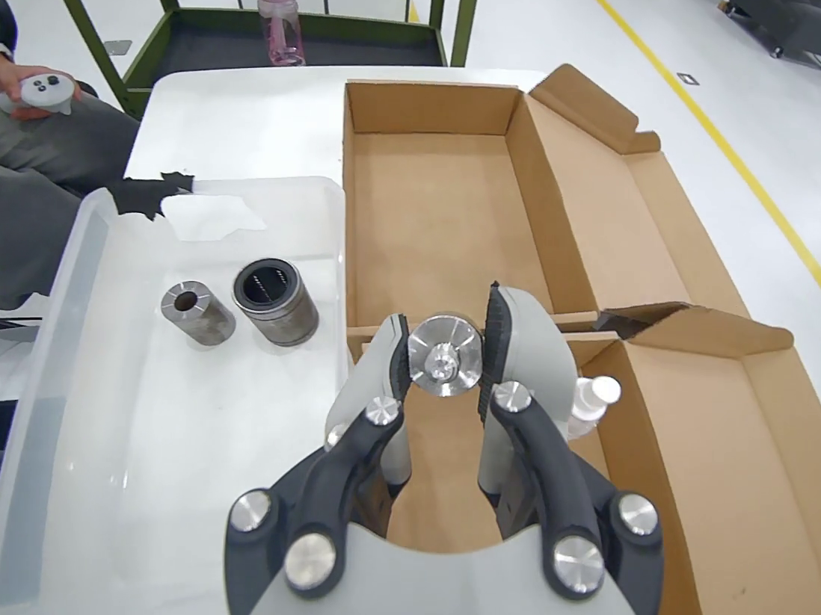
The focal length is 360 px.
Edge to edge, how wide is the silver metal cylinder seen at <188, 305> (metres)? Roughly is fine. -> approx. 0.04 m
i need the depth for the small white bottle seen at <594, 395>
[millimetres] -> approx. 198 mm
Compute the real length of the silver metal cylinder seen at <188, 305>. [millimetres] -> approx. 60 mm
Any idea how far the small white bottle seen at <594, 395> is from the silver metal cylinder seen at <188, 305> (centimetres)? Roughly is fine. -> approx. 32 cm
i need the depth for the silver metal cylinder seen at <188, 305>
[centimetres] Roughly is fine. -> approx. 29 cm
